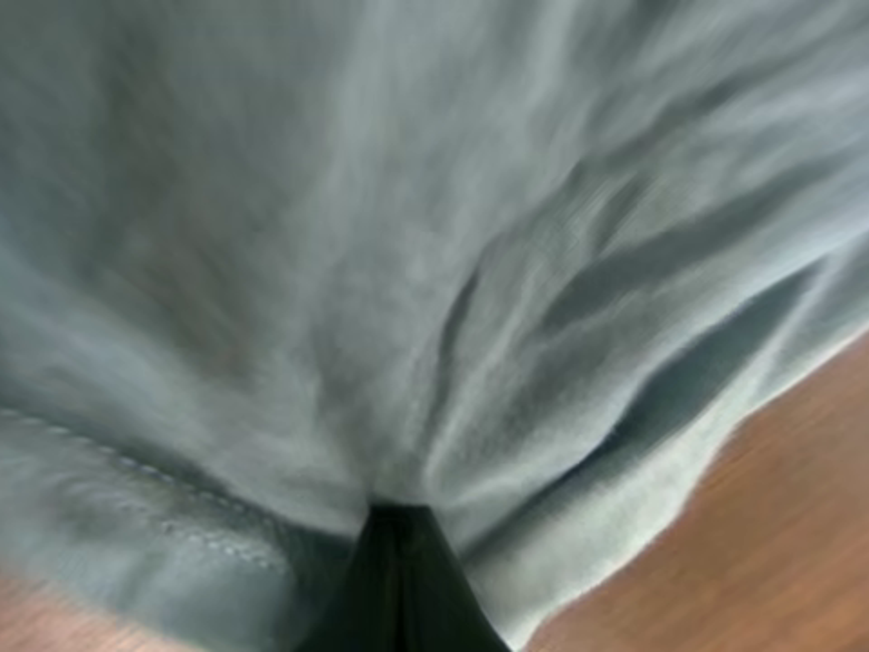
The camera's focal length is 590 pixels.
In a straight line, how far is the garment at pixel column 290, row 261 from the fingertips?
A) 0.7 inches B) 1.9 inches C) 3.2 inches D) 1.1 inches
B)
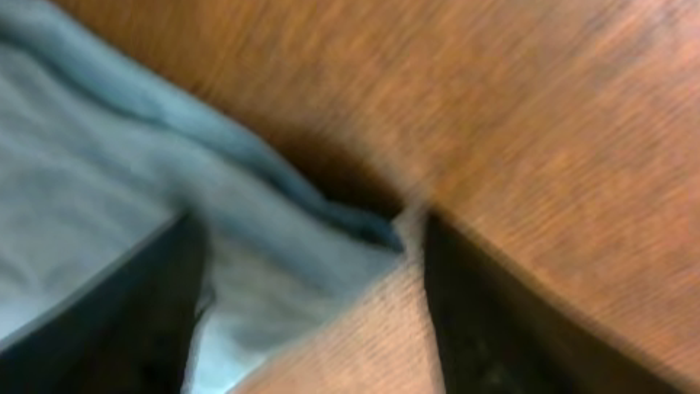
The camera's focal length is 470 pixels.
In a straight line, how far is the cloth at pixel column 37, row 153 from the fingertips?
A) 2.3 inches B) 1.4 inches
A)
